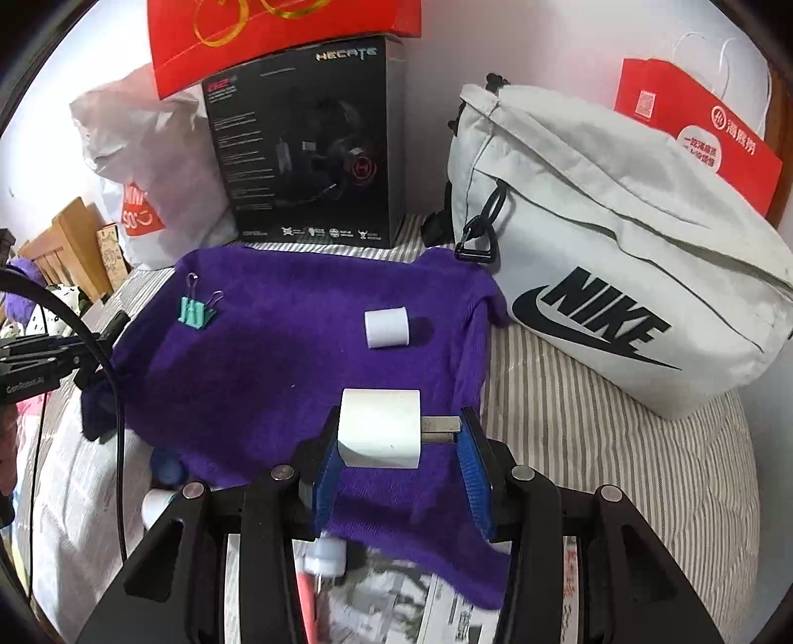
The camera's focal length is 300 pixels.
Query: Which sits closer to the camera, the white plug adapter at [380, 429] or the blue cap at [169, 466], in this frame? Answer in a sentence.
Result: Of the white plug adapter at [380, 429] and the blue cap at [169, 466], the shallower in depth is the white plug adapter.
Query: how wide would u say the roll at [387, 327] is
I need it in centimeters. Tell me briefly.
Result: The breadth of the roll at [387, 327] is about 3.3 cm.
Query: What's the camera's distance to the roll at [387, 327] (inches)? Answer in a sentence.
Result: From the viewpoint of this photo, the roll at [387, 327] is 8.9 in away.
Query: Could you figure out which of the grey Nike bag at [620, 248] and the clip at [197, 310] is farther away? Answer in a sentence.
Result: Ranking the grey Nike bag at [620, 248] and the clip at [197, 310] by depth, the farther comes out as the clip.
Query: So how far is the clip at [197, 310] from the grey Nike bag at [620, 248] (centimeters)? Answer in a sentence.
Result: The estimated distance from the grey Nike bag at [620, 248] to the clip at [197, 310] is 36.5 cm.
